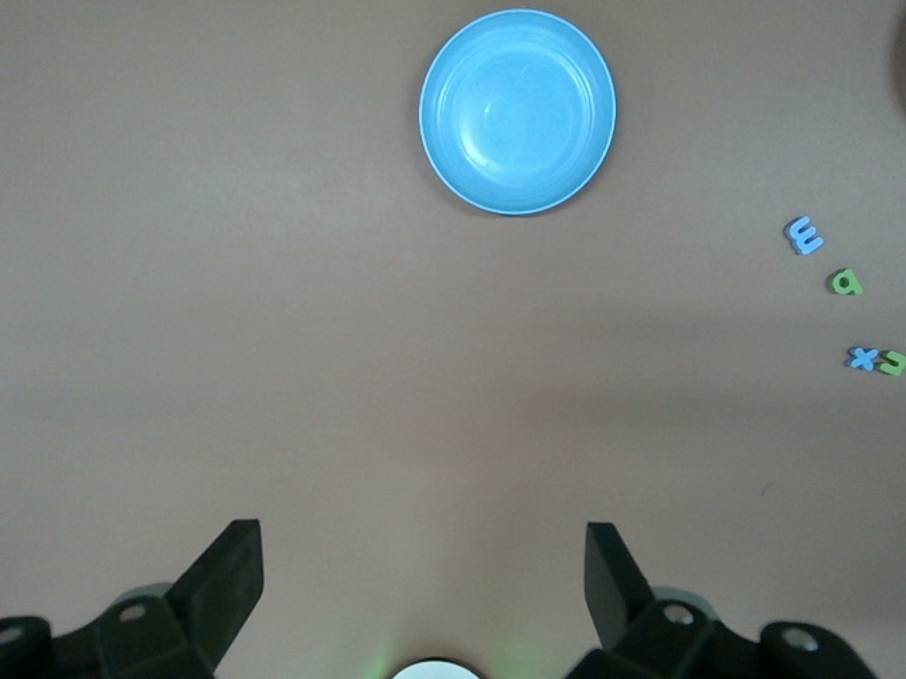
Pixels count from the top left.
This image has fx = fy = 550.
Does the blue plate fit in 250 millimetres of space side to side? Yes or no? Yes.
The blue plate is how far from the camera? [mm] No need to be exact. Leave out the unit. 574
